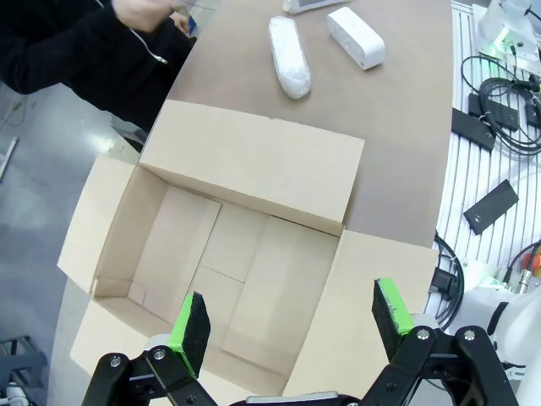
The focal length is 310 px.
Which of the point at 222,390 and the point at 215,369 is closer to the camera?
the point at 222,390

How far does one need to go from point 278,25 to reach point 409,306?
53.4 cm

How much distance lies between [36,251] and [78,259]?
1.907 m

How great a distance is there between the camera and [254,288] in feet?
1.619

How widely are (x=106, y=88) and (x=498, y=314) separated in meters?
0.949

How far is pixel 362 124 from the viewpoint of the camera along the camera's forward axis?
52.6 centimetres

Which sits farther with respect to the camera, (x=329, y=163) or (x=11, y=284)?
(x=11, y=284)

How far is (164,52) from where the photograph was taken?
0.708 meters

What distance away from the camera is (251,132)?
44.1 cm

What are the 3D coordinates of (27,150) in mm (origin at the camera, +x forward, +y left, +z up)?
(2097, 2184, 503)

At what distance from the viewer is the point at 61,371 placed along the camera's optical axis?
148.8 cm

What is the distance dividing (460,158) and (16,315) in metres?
2.842

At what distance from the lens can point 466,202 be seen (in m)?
0.586

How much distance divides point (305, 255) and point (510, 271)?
1.432ft

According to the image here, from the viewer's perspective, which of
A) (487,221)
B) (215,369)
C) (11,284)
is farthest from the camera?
(11,284)

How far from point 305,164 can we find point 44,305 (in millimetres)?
2171

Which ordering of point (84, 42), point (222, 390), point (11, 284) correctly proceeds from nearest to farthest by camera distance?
1. point (222, 390)
2. point (84, 42)
3. point (11, 284)

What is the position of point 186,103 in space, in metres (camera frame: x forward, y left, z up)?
(0.481, 0.141, 0.173)

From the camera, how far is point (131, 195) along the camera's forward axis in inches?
19.35

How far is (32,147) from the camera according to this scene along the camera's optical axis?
6.843 feet

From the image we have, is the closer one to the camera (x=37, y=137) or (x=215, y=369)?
(x=215, y=369)

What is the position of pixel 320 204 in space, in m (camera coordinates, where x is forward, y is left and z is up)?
(0.397, -0.066, 0.004)

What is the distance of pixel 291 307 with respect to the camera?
47.3cm
